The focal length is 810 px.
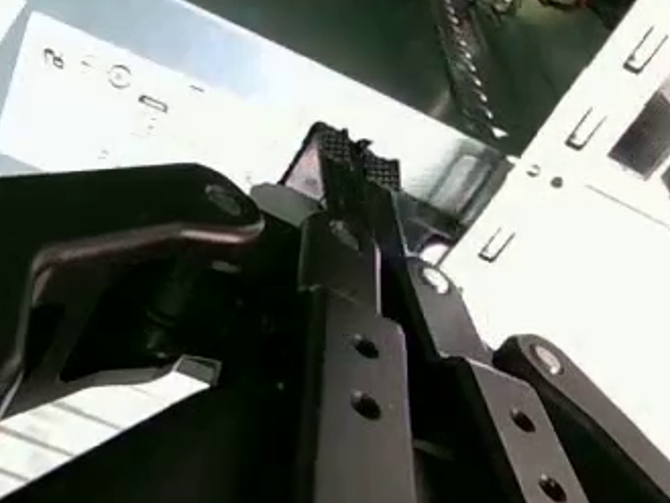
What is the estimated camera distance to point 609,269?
1.405 ft

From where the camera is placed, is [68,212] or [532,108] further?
[532,108]

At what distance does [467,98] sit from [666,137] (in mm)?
148

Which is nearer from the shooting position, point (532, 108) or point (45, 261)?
point (45, 261)

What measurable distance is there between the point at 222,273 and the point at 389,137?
0.367ft

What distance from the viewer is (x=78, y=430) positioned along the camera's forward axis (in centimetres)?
26.8

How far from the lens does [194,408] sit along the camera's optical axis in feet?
0.276

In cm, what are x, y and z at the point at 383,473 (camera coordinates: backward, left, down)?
(-7.6, -0.4, 2.1)

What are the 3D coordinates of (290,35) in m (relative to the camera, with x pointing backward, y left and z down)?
(-0.207, 0.012, -0.056)

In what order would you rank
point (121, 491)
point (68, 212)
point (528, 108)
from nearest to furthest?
point (121, 491), point (68, 212), point (528, 108)

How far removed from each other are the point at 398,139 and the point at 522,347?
10.4cm

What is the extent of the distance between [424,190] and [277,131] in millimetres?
43

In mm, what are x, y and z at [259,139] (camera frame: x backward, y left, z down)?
(-213, 20, -30)

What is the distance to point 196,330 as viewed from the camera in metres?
0.108

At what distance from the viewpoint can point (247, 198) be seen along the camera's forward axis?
118 mm

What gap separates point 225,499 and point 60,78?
0.519ft

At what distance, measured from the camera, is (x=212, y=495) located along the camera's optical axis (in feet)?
0.244

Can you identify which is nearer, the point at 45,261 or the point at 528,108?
the point at 45,261

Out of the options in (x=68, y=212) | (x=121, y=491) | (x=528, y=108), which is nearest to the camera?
(x=121, y=491)

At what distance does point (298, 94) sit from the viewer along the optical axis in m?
0.206

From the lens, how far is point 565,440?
0.360ft

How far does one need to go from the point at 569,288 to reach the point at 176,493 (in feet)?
1.274

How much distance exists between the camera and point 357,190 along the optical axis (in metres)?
0.146
